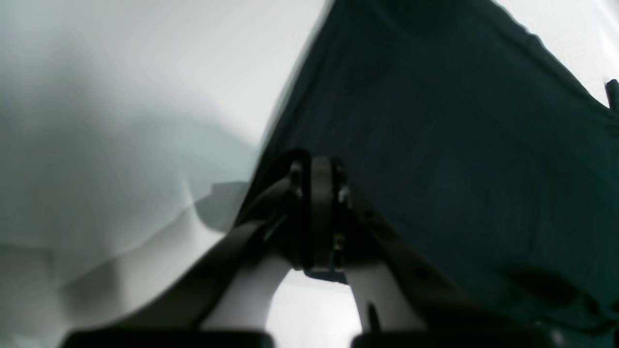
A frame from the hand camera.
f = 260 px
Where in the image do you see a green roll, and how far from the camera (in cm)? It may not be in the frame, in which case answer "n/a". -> n/a
I want to know how far the point at <273, 131> is from the camera. [cm] -> about 19 centimetres
Where along the depth axis is the cloth @ <460, 145>, counting from the camera in cm? It may not be in the frame, in which case answer "n/a". -> about 24 centimetres
